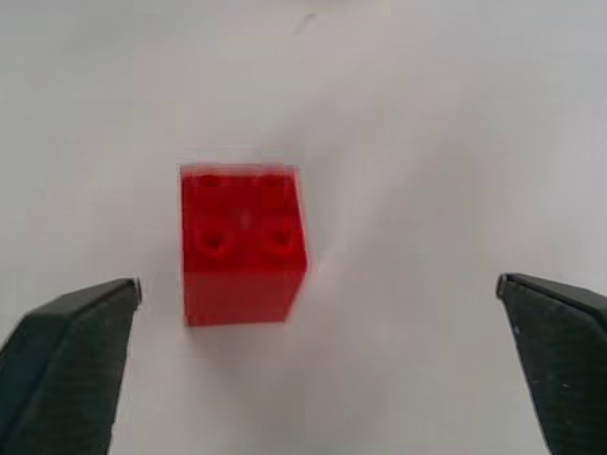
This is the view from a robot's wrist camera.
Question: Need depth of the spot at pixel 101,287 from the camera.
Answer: 9.3 cm

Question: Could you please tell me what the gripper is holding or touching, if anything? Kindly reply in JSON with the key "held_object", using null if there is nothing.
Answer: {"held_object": null}

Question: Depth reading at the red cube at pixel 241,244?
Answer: 13.6 cm

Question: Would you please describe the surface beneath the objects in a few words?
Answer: A plain, whitish-grey surface

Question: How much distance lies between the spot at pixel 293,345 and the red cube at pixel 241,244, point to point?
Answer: 4.7 cm

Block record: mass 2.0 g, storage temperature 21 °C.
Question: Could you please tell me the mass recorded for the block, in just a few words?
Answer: 2.0 g

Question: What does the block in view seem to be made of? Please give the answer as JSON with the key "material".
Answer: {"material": "plastic"}

